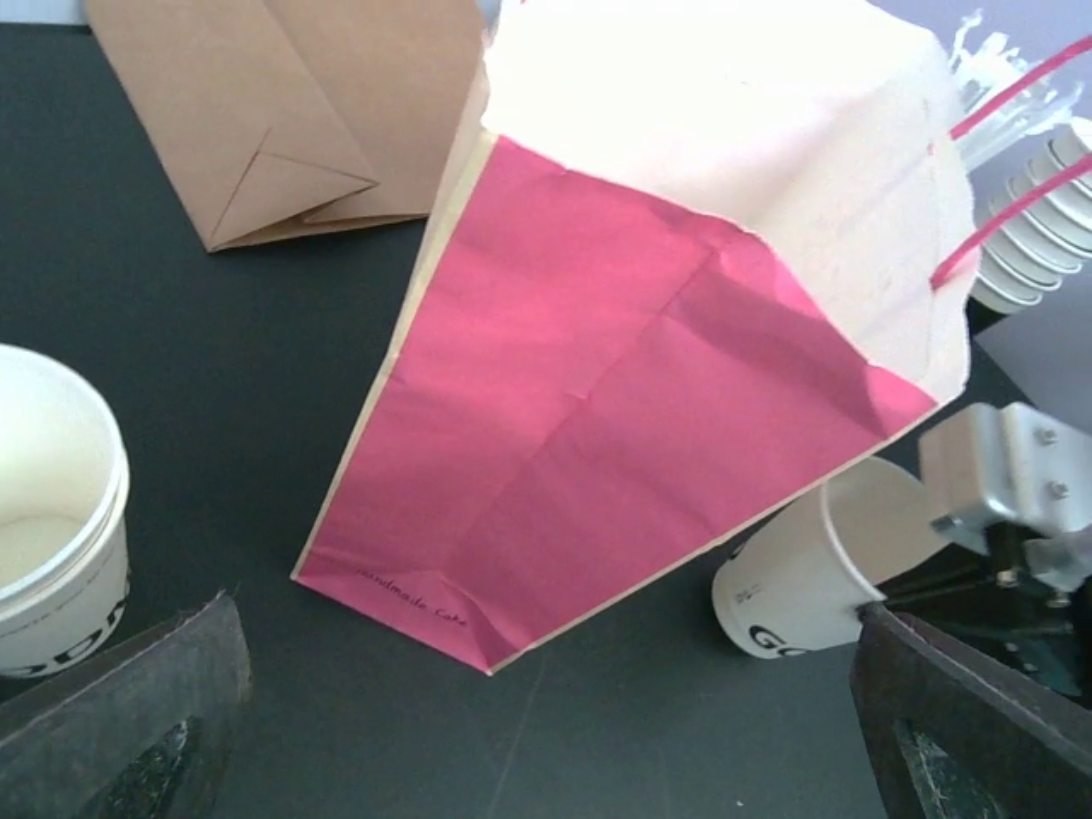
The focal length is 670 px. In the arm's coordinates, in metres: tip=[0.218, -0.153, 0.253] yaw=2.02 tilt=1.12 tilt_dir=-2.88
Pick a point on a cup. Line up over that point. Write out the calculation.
Cup: at (790, 592)
Where the gripper would land: (348, 813)
Gap right in the picture ≈ 0.186 m
Gap up in the picture ≈ 0.096 m
Picture right, in the arm's axes = (cos(yaw), sin(yaw)) = (cos(2.02), sin(2.02)) = (-0.434, 0.901)
Picture up, in the arm's axes = (-sin(yaw), cos(yaw)) = (-0.901, -0.434)
Move = gap right · picture right + gap up · picture up = 0.186 · (-0.434, 0.901) + 0.096 · (-0.901, -0.434) = (-0.167, 0.126) m
Goal = tip + move = (0.218, -0.153) + (-0.167, 0.126) = (0.051, -0.027) m
Distance to move = √((-0.167)² + 0.126²) = 0.209 m
Lined up before moving (within 0.02 m)? 0.209 ≥ 0.02, so no
